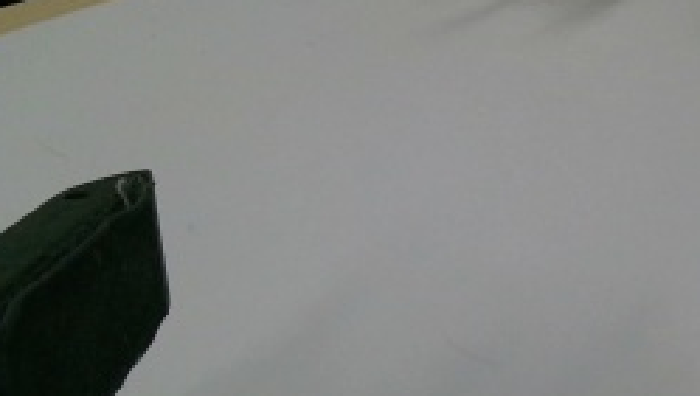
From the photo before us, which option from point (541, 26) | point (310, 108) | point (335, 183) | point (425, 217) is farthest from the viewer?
point (541, 26)

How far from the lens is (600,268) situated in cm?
19.6

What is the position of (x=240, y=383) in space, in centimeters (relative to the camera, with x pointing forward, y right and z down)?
(17.9, -3.1, 5.3)

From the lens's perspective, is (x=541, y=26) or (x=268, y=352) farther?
(x=541, y=26)

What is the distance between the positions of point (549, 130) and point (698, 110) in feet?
0.232

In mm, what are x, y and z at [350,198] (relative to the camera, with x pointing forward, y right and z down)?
(236, 1, 0)

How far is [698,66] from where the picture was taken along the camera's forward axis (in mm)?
288

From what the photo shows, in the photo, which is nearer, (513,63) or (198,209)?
(198,209)

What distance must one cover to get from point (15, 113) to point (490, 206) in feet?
0.746

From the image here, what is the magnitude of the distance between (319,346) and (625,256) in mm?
106

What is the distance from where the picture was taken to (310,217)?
22.9cm

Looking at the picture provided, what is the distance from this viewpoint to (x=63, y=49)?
0.356 metres

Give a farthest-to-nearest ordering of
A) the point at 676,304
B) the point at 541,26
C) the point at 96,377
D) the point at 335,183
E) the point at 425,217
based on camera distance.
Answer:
the point at 541,26 > the point at 335,183 > the point at 425,217 > the point at 676,304 > the point at 96,377

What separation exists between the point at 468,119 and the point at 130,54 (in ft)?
0.625

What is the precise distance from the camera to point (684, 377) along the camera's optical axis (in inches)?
6.40

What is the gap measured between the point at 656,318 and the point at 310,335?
106 millimetres

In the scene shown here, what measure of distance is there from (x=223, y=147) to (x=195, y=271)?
2.81 inches

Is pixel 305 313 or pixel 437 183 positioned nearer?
pixel 305 313

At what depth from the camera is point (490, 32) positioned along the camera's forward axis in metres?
0.331

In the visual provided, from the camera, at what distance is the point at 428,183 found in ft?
0.779

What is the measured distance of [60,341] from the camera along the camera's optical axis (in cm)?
7.1

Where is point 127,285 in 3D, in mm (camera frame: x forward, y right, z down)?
(83, -28, 11)

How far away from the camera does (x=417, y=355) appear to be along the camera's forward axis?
0.587ft
